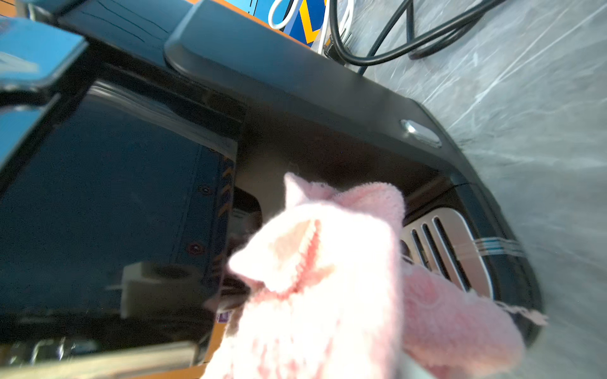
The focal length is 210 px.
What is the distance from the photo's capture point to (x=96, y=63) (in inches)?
3.24

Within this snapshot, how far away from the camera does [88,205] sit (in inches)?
2.47

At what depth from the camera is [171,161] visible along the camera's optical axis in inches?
3.14

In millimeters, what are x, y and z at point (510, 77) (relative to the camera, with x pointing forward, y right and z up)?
(140, 141, 66)

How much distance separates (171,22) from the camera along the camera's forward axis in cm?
11.2

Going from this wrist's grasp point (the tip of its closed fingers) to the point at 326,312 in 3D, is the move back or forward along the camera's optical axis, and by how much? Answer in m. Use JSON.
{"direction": "back", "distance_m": 0.043}

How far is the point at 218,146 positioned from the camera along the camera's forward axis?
9.2 centimetres

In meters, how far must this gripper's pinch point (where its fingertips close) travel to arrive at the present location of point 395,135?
0.101

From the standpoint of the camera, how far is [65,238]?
5.7 centimetres

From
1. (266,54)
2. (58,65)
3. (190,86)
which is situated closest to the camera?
(58,65)

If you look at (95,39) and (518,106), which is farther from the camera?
(518,106)

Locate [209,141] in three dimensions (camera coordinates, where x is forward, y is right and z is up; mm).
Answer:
(91, -37, 18)

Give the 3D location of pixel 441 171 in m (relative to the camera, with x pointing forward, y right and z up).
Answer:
(0.135, 0.092, 0.008)

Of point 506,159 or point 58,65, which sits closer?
point 58,65

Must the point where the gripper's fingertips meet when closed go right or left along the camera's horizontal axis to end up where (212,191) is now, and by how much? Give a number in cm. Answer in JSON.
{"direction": "left", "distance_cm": 3.3}

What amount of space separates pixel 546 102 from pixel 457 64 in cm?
7.2

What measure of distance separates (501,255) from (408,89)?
0.535 feet

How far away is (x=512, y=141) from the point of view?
132mm

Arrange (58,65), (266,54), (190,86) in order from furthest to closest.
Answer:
(266,54), (190,86), (58,65)

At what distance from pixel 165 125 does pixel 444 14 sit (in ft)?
0.831

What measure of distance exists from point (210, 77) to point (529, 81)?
0.610 ft

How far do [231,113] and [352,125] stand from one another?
2.47 inches

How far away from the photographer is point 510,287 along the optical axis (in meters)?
0.107

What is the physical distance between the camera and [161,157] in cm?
7.9

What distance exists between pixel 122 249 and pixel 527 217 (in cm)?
19.0

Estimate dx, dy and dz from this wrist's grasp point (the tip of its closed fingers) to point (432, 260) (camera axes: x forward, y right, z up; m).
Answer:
(0.045, 0.089, 0.004)
